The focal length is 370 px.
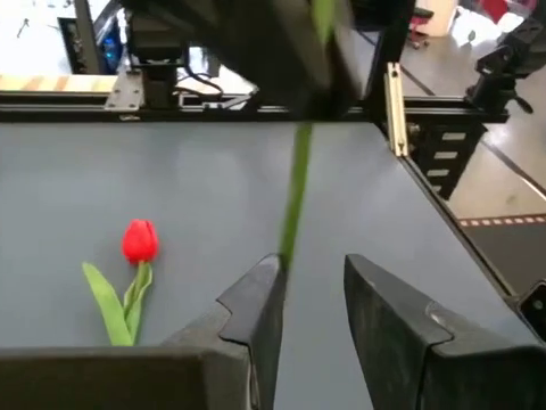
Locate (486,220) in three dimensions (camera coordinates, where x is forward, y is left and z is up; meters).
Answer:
(1.757, -1.032, -0.075)

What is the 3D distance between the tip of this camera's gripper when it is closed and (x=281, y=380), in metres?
0.21

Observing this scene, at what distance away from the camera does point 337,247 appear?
411 millimetres

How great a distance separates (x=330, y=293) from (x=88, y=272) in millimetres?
223

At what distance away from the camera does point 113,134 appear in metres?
0.55

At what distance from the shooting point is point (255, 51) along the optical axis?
0.09 m

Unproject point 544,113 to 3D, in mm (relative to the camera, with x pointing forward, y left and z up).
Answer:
(2852, -2140, 722)

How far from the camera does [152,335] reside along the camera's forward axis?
1.020ft

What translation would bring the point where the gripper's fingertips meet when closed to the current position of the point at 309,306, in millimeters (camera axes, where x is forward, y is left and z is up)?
(237, -23, -76)

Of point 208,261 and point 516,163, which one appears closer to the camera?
point 208,261

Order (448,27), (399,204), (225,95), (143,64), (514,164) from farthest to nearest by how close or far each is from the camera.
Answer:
(448,27), (514,164), (225,95), (143,64), (399,204)

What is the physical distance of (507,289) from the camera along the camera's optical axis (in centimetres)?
38.0

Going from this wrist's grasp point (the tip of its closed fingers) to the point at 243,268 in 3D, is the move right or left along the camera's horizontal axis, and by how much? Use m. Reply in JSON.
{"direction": "left", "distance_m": 0.042}

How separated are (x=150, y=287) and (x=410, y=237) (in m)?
0.29

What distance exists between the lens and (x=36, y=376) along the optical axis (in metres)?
0.04

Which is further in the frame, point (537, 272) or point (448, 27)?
point (448, 27)

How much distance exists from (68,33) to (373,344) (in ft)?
8.92

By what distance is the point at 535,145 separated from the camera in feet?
7.96

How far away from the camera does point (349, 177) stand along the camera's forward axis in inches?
20.59

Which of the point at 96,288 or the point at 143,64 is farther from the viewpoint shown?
the point at 143,64

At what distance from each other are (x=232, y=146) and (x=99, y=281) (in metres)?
0.30

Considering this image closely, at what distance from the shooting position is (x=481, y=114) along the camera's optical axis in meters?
0.68

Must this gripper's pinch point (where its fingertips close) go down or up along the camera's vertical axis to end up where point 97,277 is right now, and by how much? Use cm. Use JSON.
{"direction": "down", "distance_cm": 4.2}

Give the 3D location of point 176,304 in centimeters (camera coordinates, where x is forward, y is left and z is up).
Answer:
(33.7, 8.8, -9.1)

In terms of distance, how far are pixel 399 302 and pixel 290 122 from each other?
0.58 meters

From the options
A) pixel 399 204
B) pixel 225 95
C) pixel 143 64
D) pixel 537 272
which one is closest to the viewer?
pixel 399 204

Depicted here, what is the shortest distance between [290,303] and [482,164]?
222.4 centimetres
